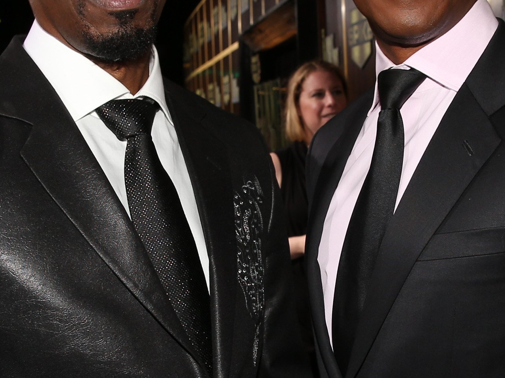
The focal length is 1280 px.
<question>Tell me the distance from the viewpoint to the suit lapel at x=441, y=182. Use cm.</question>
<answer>approximately 111.2 centimetres</answer>
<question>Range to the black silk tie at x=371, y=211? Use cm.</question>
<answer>approximately 116.6 centimetres</answer>
